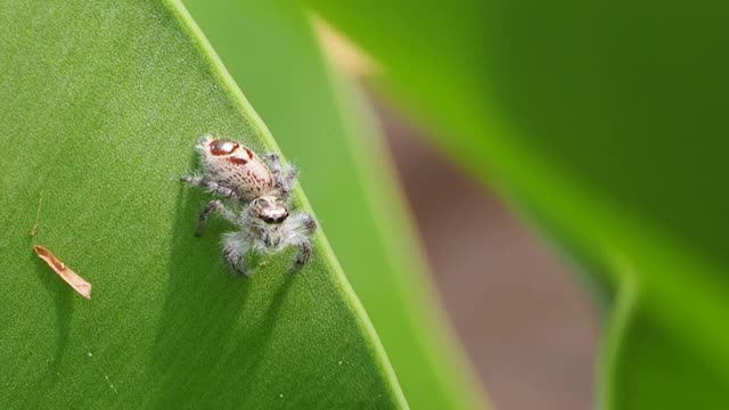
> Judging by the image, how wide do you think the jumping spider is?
0.4 in
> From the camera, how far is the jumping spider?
5.9 in
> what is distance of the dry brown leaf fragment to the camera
5.1 in
